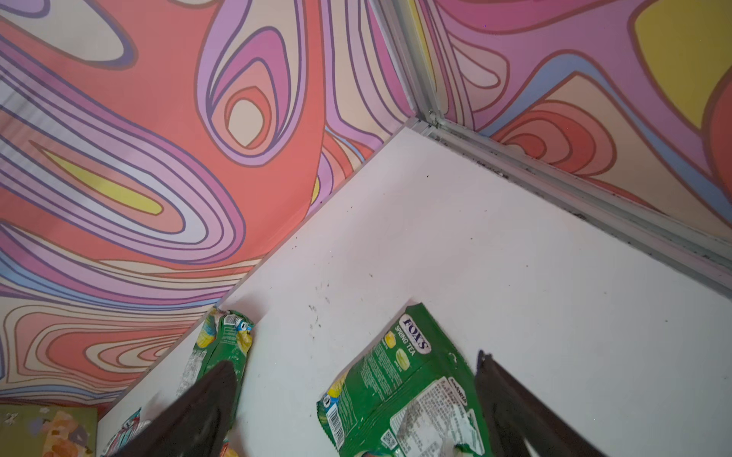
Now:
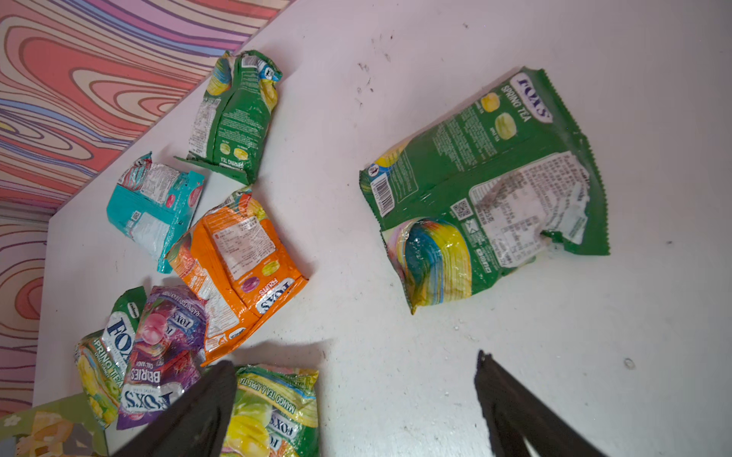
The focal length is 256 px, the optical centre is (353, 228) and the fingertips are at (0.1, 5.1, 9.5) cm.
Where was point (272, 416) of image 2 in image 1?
out of view
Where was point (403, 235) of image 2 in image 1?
out of view
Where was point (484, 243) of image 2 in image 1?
out of view
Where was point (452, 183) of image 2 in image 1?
[378, 414]
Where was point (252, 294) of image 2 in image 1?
out of view
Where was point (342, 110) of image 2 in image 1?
[300, 344]
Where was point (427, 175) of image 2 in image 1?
[361, 407]
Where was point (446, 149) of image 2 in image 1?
[370, 382]
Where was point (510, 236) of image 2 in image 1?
out of view
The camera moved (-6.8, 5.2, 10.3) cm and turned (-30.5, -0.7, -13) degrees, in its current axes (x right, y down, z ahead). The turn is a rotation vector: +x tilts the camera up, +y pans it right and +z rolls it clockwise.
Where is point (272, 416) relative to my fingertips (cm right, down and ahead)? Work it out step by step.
In image 1: out of view, so can't triangulate
Depth by eye ≈ 22.6 cm
Right of the camera ≈ -7.2 cm
Down from the camera ≈ 15.5 cm
Offset = (right, down, depth) - fingertips = (-7.2, 15.5, 22.6) - (0.1, 5.1, 9.5) = (-7.3, 10.4, 13.1) cm
Between the fingers? no
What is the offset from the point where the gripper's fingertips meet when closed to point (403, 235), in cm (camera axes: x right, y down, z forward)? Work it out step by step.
In image 1: out of view, so can't triangulate
Depth by eye ≈ 20.8 cm
Right of the camera = (x - centre x) × depth / focal length = (403 - 353) × 20.8 / 256 = 4.1 cm
Down from the camera = (y - centre y) × depth / focal length = (235 - 228) × 20.8 / 256 = 0.6 cm
Offset = (right, down, depth) - fingertips = (4.1, 0.6, 20.8) - (0.1, 5.1, 9.5) = (4.0, -4.5, 11.3) cm
Between the fingers? no
